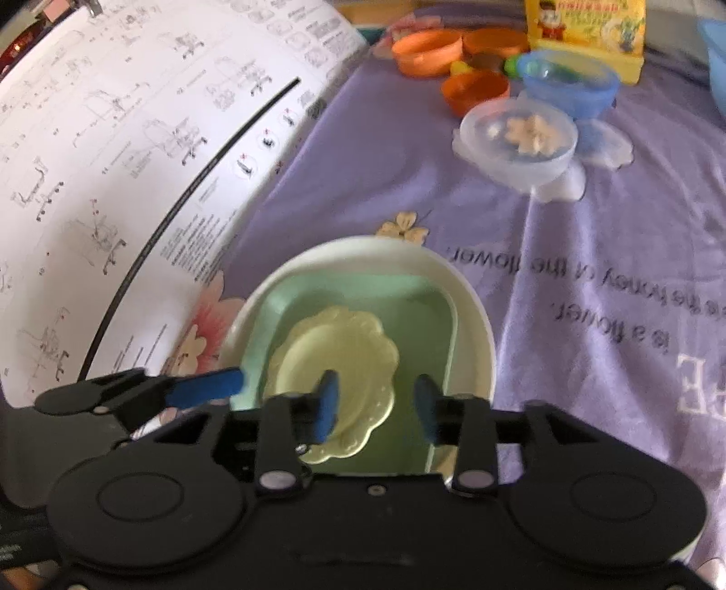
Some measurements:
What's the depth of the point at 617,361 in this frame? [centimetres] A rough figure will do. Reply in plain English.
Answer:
Looking through the camera, the point at 617,361 is about 16 cm away.
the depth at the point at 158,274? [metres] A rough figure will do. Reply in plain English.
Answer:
The camera is separated from the point at 158,274 by 0.31 m.
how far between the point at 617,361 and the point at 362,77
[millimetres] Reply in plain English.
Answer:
A straight line from the point at 617,361 to the point at 362,77 would be 434 mm long.
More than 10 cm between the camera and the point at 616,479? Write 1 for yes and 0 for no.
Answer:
0
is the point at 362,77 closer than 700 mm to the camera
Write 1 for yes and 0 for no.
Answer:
1
